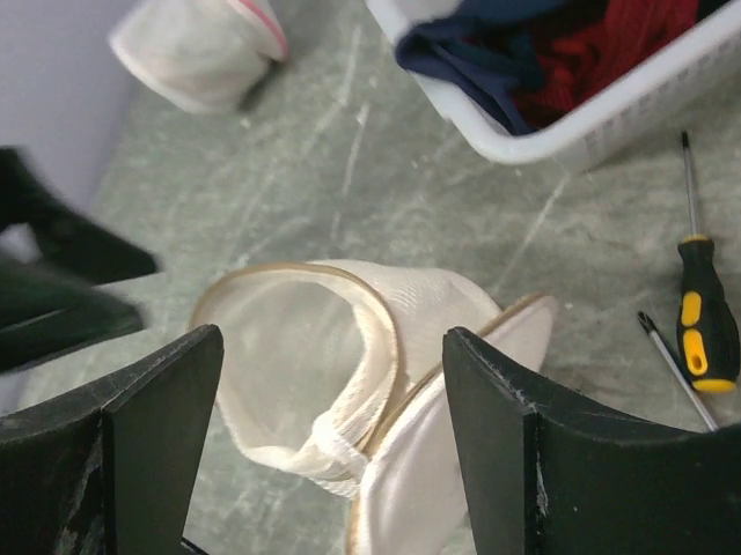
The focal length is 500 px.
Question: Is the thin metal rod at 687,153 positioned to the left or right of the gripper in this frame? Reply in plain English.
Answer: To reach the thin metal rod at 687,153, the hand has to go right.

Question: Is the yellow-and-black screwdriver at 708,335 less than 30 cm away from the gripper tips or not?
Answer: yes

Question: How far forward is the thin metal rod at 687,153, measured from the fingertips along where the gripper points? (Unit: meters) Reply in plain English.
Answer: Along the tool axis, the thin metal rod at 687,153 sits beyond the tool tip by 0.172 m.

